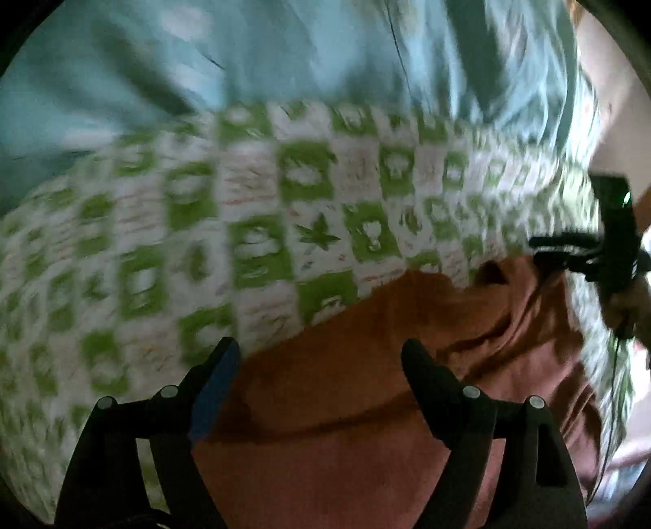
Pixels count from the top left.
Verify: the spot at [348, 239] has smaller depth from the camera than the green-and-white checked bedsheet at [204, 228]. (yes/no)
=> no
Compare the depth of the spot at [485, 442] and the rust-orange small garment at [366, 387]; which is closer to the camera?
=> the spot at [485, 442]
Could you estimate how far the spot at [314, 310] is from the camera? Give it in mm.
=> 155 mm
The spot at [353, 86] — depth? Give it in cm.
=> 15.2 cm
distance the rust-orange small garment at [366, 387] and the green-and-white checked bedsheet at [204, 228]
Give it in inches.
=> 5.5 in
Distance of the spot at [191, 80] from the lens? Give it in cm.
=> 10.9 cm
